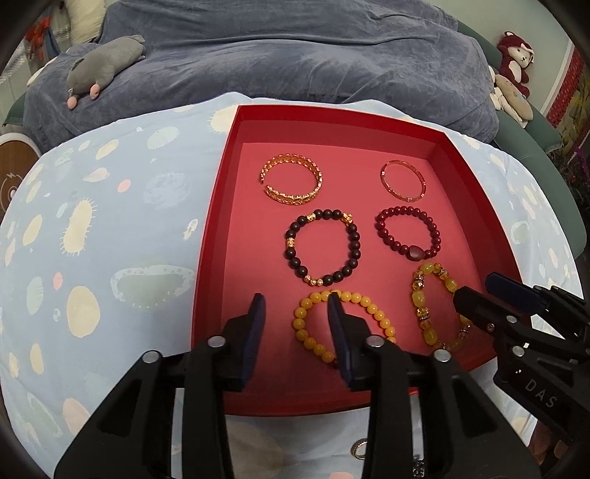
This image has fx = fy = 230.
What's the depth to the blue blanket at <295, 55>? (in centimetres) 57.0 centimetres
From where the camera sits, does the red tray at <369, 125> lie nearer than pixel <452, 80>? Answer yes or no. Yes
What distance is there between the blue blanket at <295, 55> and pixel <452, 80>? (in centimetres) 74.9 centimetres
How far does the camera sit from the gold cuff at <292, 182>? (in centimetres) 20.3 centimetres
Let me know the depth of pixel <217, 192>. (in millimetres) 134 millimetres
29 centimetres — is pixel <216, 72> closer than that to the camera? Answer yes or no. No
